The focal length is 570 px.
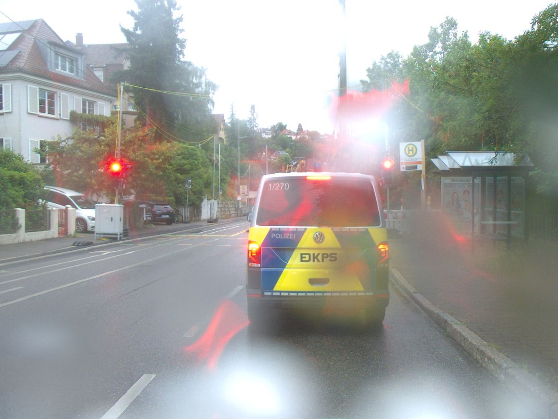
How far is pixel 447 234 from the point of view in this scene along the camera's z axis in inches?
743

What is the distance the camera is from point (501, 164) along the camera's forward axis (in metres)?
14.5

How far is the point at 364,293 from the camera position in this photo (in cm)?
697

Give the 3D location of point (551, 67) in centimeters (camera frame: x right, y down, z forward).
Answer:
(661, -329, 1369)

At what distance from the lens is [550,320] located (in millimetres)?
6969

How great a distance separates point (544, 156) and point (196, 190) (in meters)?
27.7

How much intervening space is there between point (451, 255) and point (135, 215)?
19.5 meters

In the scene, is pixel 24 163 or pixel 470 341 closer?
pixel 470 341

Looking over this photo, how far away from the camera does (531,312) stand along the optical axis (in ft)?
24.8

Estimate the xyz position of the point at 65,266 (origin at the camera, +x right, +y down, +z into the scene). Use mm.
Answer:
(-5173, 1322, 14233)

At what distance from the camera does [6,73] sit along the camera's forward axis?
34075 mm

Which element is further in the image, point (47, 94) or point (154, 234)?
point (47, 94)

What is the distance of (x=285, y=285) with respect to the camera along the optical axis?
276 inches

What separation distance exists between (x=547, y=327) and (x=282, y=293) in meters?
3.11

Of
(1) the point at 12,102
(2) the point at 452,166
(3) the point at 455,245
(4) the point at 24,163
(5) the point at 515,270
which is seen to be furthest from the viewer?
(1) the point at 12,102

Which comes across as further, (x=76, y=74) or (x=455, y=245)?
(x=76, y=74)

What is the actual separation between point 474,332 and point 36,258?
1286cm

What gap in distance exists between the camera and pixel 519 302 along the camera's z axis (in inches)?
334

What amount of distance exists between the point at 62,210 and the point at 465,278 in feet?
56.4

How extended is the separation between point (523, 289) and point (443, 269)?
9.44ft

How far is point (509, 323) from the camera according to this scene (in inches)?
268

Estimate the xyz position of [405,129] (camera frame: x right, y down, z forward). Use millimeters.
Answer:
(7016, -4219, 31659)

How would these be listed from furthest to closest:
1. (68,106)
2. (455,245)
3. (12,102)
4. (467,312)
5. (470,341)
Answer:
(68,106) → (12,102) → (455,245) → (467,312) → (470,341)
